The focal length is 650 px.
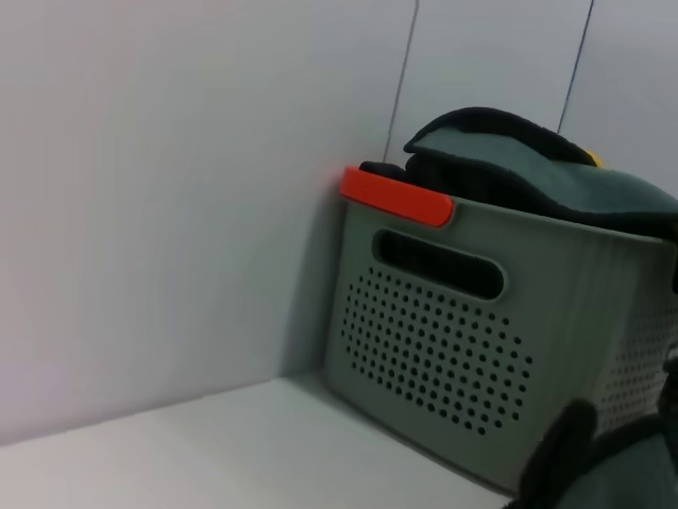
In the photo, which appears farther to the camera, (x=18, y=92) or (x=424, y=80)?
(x=424, y=80)

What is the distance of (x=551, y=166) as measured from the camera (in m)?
0.507

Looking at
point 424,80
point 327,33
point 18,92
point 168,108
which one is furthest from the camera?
point 424,80

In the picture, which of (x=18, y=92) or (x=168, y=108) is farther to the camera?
(x=168, y=108)

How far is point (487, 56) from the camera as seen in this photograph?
68.0 cm

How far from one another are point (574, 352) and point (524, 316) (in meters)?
0.037

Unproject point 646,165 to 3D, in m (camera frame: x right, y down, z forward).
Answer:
(0.402, -0.117, 0.860)

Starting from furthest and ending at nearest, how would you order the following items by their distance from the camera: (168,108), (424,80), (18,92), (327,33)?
(424,80) > (327,33) > (168,108) > (18,92)

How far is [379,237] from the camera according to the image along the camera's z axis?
0.494m

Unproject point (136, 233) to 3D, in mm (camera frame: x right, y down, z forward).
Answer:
(-129, -14, 412)

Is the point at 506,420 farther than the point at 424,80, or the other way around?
the point at 424,80

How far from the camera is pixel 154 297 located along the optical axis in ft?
1.432

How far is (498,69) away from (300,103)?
31.0 cm

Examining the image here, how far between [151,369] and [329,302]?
18.9 cm

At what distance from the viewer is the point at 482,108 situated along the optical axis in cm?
55.5

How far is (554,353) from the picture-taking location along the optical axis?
417 millimetres

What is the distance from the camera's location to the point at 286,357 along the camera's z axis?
0.566m

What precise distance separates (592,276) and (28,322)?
33.6 cm

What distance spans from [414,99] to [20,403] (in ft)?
1.344

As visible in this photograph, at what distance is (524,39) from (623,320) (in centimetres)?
42.7

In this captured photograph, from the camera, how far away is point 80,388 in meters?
0.413

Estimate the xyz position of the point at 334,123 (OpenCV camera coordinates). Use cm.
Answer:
(-0.4, -10.6, 52.5)

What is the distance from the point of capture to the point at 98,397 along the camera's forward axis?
42.5 centimetres
